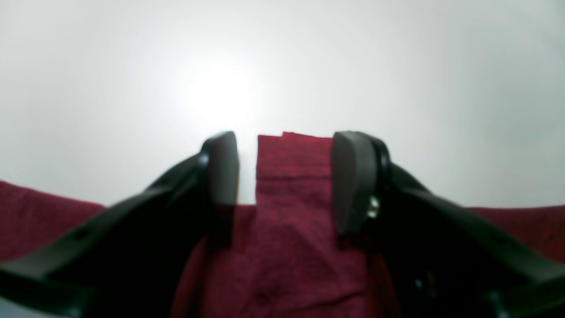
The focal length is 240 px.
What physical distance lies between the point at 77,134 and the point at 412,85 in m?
0.19

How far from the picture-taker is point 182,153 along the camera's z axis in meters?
0.13

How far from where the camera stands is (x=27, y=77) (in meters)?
0.12

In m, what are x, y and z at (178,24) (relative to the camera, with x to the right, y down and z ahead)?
(-0.064, -0.080, 0.140)

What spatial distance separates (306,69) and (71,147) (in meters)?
0.13

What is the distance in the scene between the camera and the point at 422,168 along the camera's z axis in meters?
0.14

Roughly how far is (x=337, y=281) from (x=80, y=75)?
170mm

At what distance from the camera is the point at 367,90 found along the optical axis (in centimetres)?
14.4

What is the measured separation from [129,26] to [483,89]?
0.22m

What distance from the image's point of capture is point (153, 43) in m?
0.14

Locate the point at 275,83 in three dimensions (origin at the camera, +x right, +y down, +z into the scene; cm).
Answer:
(-0.7, -4.5, 13.9)

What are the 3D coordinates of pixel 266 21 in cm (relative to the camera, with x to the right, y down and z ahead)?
(-1.3, -8.5, 14.6)

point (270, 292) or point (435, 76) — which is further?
point (435, 76)

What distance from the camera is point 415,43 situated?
153mm

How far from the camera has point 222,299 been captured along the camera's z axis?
102 millimetres

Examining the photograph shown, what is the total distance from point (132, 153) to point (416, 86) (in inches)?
6.54

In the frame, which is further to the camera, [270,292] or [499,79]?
[499,79]

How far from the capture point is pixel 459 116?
146mm

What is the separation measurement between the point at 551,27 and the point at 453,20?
0.275 feet

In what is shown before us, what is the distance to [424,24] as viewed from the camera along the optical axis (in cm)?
15.6
